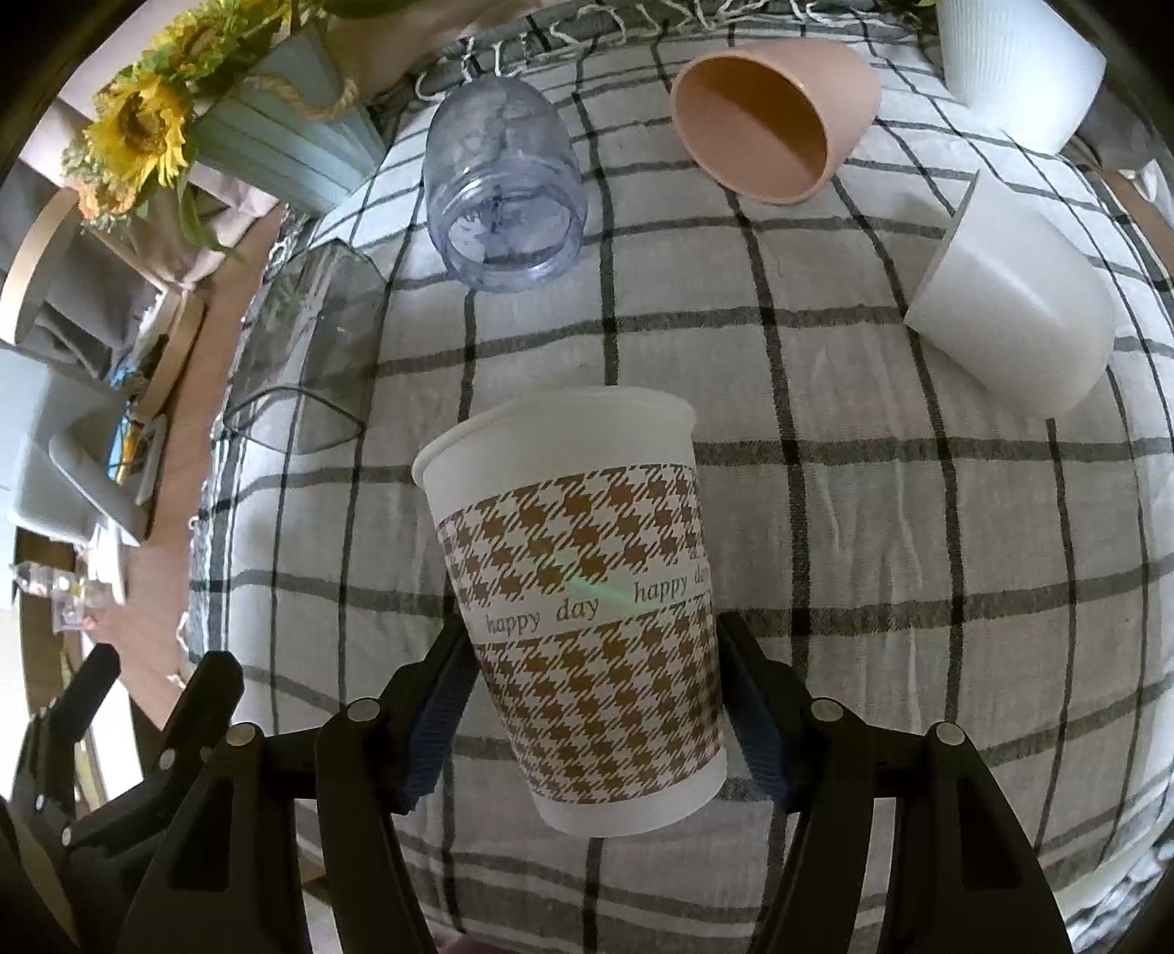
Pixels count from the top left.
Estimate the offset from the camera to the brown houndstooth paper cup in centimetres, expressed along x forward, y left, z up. [8.0, 0.2, -1.8]
